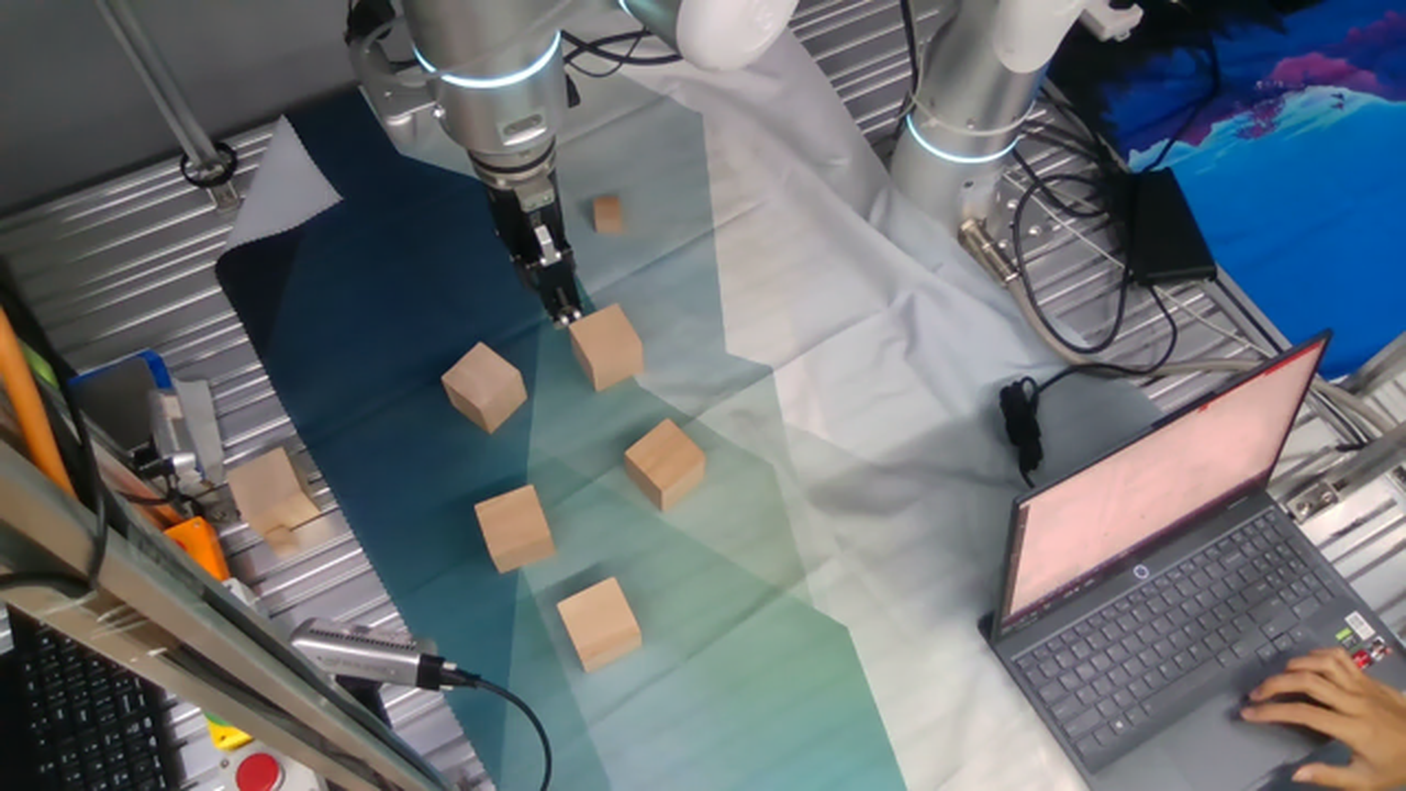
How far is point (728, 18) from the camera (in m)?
0.617
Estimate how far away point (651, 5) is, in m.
0.633
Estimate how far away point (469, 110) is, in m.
0.704
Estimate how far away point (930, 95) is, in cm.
103.5
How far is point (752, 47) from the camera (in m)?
0.654
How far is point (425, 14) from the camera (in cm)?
63.4
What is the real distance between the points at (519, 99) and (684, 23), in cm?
14.3
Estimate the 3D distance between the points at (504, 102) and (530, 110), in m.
0.024
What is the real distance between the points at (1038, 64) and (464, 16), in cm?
59.5
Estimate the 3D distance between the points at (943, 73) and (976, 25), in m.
0.073
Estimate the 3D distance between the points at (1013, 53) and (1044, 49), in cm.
4.0
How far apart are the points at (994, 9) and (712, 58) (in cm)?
38.4
